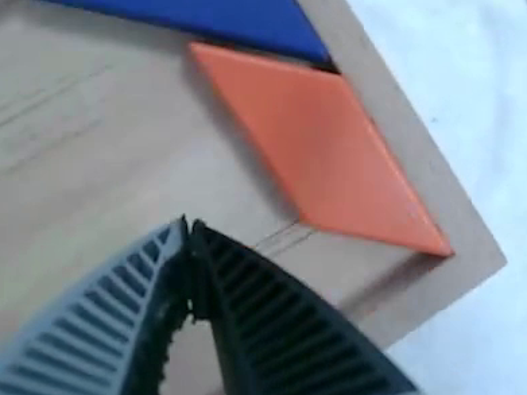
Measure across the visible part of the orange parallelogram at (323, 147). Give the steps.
Real size ~ 2.4 cm
Edge pixels: (275, 180), (368, 118)
Size in the image = sqrt((368 - 275)**2 + (180 - 118)**2) = 112 px
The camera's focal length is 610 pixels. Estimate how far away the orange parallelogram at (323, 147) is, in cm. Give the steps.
Depth = focal length * real size / size in the image = 610 * 2.4 / 112 = 13.1 cm
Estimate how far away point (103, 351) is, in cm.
8.7
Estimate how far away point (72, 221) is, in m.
0.14
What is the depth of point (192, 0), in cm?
12.5
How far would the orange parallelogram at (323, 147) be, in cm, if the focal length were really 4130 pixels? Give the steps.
Depth = focal length * real size / size in the image = 4130 * 2.4 / 112 = 88.5 cm
